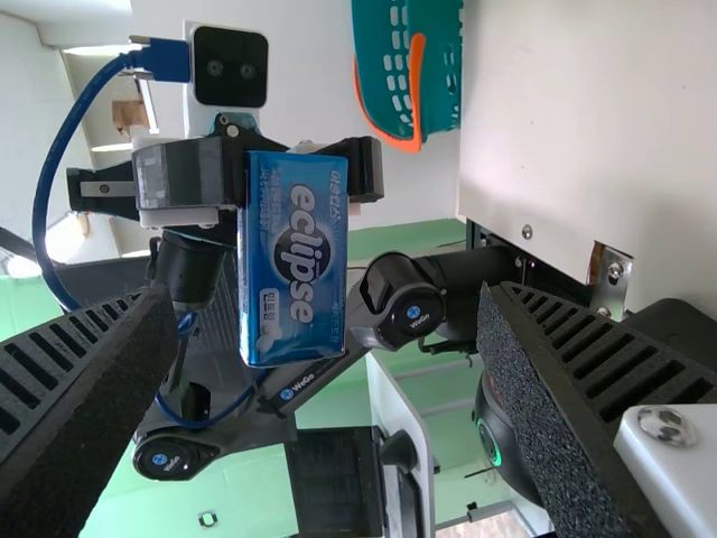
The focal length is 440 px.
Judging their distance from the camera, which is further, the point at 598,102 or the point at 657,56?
the point at 598,102

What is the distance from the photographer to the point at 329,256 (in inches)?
6.43

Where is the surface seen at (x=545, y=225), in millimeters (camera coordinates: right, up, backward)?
(170, 39, -401)

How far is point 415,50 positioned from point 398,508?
968 mm

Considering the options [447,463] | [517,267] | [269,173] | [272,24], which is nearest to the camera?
[269,173]

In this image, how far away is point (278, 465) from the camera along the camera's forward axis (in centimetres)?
150.7

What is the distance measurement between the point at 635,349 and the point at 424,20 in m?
0.501

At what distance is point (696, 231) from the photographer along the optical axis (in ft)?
0.847

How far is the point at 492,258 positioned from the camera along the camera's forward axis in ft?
1.575

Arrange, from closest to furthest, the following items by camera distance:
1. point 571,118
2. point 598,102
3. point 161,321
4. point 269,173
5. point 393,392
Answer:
1. point 161,321
2. point 269,173
3. point 598,102
4. point 571,118
5. point 393,392

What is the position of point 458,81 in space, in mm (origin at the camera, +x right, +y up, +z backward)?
(119, 224, -524)

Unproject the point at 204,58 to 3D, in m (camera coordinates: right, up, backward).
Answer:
(-0.084, 0.114, -0.237)

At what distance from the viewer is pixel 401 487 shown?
3.242ft

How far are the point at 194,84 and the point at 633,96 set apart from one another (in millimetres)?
276

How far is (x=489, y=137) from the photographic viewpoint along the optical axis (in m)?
0.475

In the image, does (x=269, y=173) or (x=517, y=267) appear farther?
(x=517, y=267)

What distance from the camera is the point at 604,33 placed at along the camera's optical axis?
30.2 centimetres

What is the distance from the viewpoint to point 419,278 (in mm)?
445

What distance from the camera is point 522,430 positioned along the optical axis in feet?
0.292

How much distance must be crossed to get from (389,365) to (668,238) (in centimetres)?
100.4

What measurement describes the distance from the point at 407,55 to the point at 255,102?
0.533m

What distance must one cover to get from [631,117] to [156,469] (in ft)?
1.637

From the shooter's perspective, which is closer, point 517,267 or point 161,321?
point 161,321
